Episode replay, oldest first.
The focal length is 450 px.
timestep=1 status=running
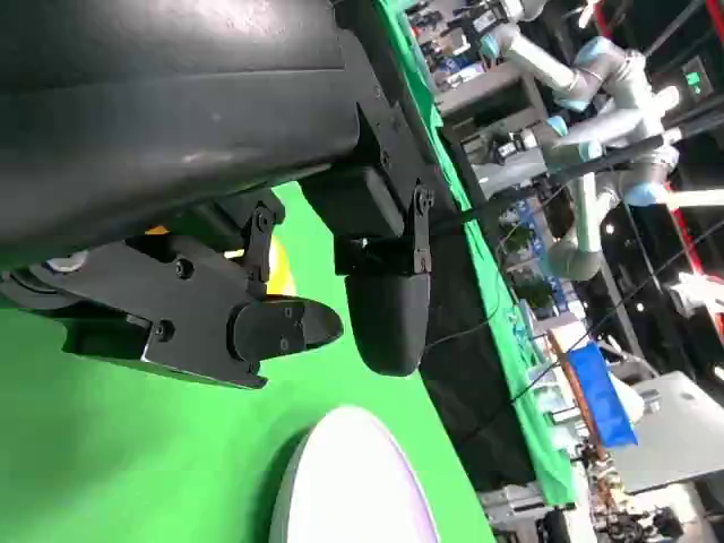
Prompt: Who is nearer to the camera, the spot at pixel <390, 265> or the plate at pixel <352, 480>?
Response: the spot at pixel <390, 265>

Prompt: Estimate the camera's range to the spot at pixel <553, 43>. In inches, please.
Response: 200.0 inches

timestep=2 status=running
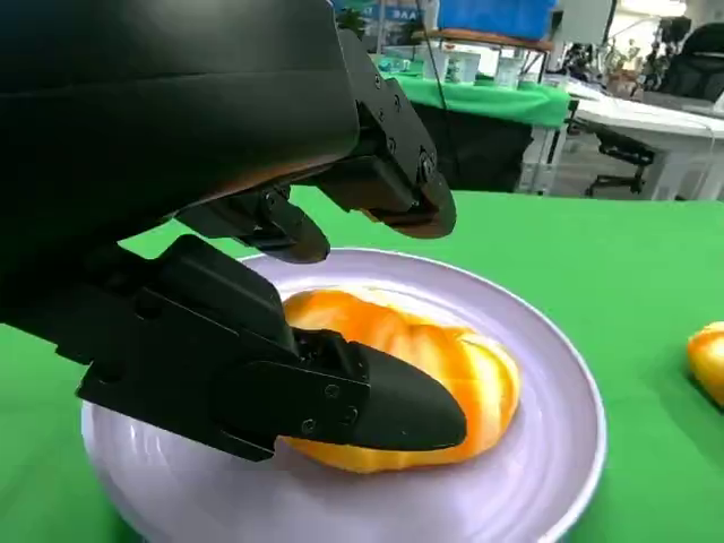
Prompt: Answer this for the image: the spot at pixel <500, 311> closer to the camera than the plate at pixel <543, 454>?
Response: no

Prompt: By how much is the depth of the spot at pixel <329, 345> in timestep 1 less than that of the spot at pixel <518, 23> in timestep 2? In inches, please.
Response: 21.0 inches

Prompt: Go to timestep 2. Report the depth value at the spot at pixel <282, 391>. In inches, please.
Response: 3.7 inches

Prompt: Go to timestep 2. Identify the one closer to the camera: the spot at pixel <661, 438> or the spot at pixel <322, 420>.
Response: the spot at pixel <322, 420>

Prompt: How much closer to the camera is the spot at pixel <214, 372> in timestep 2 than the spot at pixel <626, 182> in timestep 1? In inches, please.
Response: 62.5 inches

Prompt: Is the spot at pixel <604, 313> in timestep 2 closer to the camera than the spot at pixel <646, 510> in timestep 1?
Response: yes

